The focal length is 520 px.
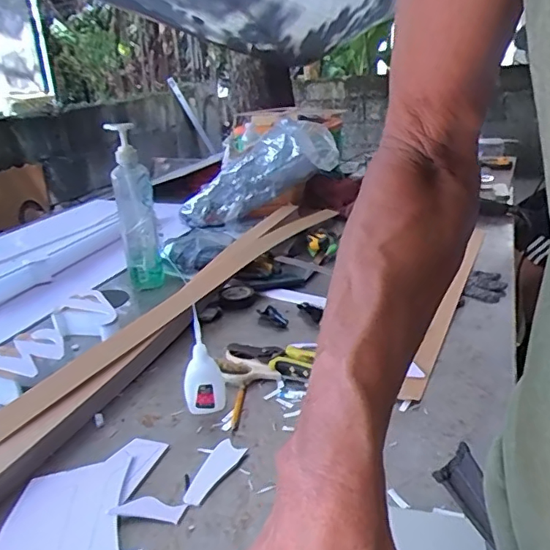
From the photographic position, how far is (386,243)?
0.990ft

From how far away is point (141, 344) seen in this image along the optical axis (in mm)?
678

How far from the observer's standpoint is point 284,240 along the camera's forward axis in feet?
3.506

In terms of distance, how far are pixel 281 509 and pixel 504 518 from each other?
7.19 inches

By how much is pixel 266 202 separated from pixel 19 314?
629mm

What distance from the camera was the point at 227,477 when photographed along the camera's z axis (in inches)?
19.35

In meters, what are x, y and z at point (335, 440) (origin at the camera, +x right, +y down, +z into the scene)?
(0.027, 0.075, 0.236)

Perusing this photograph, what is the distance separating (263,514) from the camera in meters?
0.451

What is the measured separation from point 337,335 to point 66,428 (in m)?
0.397

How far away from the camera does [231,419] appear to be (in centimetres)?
57.5

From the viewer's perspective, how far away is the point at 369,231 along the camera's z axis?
0.312m

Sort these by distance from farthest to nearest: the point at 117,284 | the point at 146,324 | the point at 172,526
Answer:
1. the point at 117,284
2. the point at 146,324
3. the point at 172,526

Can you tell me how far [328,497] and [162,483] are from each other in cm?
31.5

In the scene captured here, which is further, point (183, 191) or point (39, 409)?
point (183, 191)

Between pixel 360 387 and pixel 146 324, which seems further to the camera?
pixel 146 324

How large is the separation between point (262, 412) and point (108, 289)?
48.8 centimetres

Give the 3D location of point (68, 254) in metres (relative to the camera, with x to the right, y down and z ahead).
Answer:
(-0.418, -0.042, 1.054)

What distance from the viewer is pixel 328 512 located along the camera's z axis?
22.0 cm

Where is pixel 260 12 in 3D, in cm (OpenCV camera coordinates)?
(-6.3, -110.1, 218.8)

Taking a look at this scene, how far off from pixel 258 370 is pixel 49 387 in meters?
0.241

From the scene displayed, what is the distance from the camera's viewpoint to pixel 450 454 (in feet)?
1.672

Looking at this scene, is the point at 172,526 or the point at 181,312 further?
the point at 181,312

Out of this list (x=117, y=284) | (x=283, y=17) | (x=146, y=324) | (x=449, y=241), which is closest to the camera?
(x=449, y=241)
